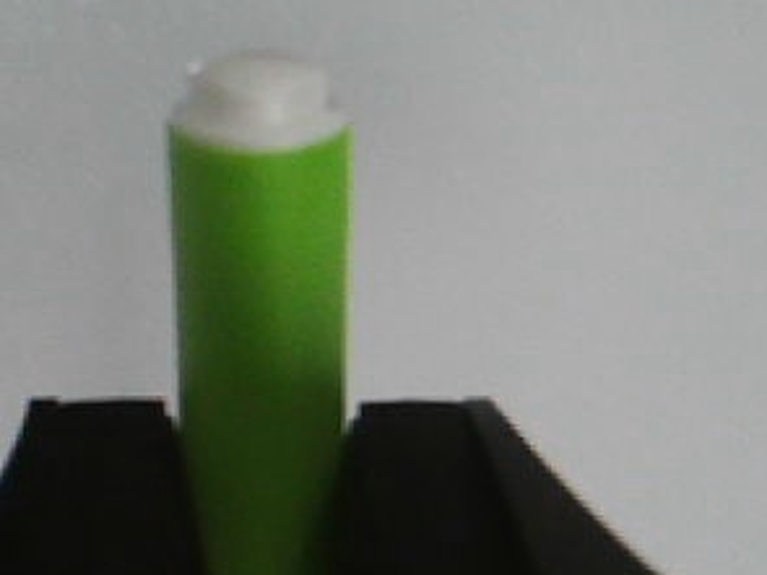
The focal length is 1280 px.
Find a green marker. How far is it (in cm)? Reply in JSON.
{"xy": [258, 136], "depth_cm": 9.7}
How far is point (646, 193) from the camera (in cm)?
29.6
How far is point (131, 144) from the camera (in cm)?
29.5
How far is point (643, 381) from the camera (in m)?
0.290
